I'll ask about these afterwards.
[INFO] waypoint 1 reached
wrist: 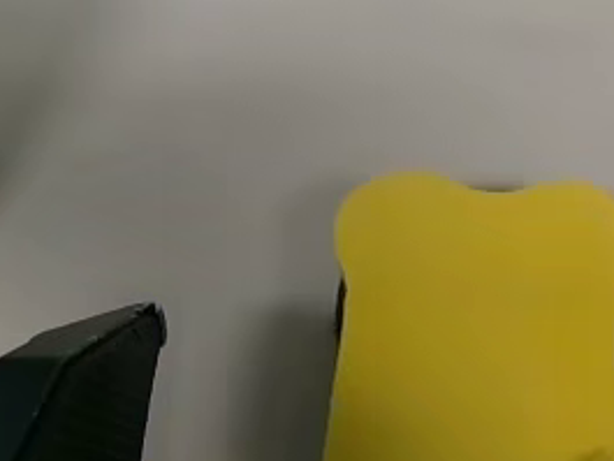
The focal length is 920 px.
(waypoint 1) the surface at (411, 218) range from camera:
10.3 cm
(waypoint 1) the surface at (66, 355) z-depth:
7.8 cm
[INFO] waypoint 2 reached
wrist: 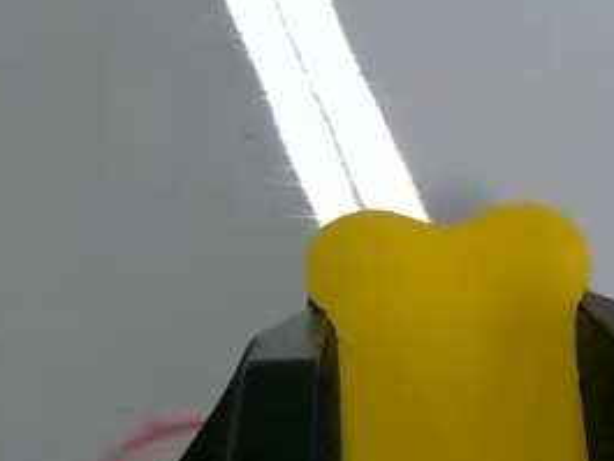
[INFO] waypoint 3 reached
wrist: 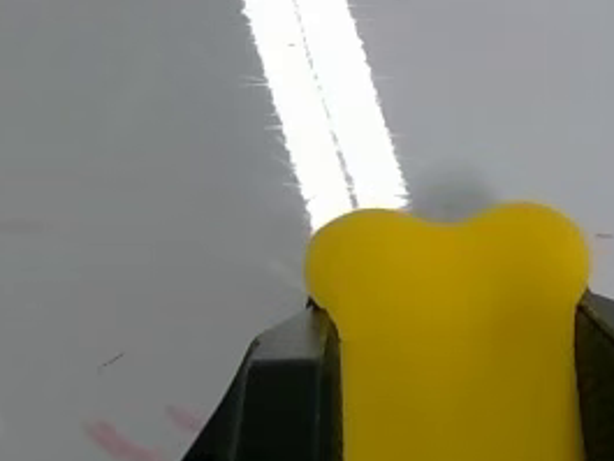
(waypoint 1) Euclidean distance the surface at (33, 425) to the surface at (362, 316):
4.0 cm
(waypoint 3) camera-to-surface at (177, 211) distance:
12.3 cm
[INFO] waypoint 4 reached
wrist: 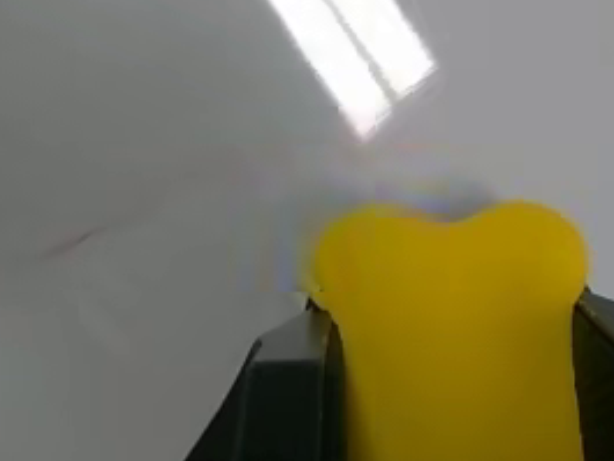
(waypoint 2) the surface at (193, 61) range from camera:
13.4 cm
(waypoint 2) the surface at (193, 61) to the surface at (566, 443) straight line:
7.7 cm
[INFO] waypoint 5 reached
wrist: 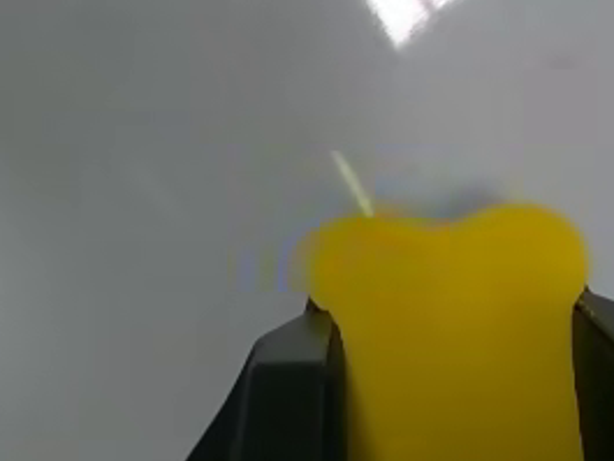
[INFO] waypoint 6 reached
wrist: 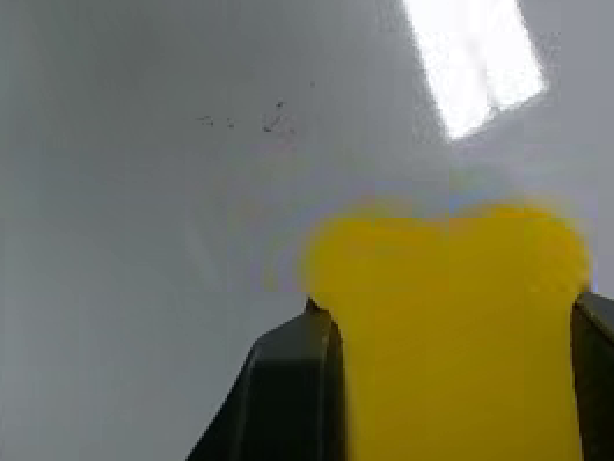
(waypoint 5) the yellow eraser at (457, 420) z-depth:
9.1 cm
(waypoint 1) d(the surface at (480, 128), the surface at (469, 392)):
4.0 cm
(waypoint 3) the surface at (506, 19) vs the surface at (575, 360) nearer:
The surface at (575, 360)
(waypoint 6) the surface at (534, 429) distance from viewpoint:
8.5 cm
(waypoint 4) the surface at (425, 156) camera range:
11.9 cm
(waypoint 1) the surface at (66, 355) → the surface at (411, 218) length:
4.3 cm
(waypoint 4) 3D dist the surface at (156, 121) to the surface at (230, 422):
5.7 cm
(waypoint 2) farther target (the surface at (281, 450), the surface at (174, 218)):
The surface at (174, 218)
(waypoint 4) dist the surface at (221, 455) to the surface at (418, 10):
7.2 cm
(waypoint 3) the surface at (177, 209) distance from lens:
12.3 cm
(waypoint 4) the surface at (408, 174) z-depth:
11.9 cm
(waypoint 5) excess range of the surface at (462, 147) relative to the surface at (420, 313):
2.3 cm
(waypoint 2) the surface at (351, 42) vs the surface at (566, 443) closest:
The surface at (566, 443)
